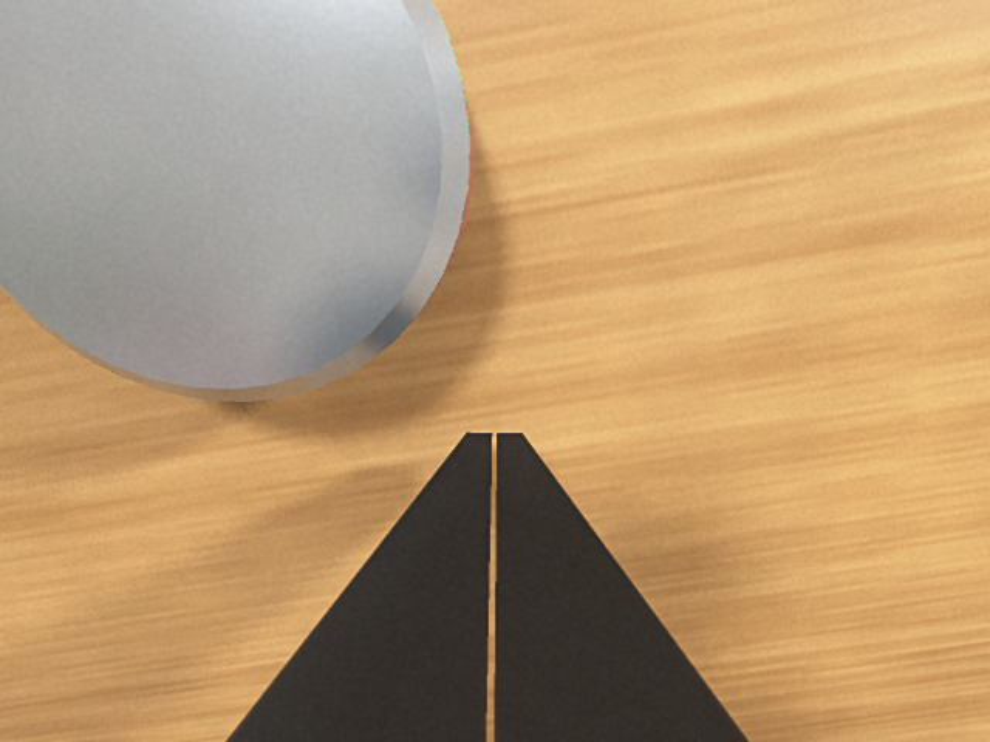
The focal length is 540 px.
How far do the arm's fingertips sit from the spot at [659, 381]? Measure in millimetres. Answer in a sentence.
From the end effector fingertips to the spot at [659, 381] it is 44 millimetres.

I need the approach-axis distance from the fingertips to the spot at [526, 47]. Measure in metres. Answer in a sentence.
Only counting the approach direction, the spot at [526, 47] is forward of the fingertip plane by 0.017 metres.

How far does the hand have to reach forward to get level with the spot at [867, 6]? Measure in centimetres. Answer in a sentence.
For the fingertips to be even with the spot at [867, 6], the arm must advance 1.8 centimetres.

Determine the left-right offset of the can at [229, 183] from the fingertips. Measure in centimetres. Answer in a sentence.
Taken left-right from the claw, the can at [229, 183] is located 4.0 centimetres left.

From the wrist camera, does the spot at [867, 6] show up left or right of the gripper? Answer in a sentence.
In the photo, the spot at [867, 6] is found to the right of the gripper.

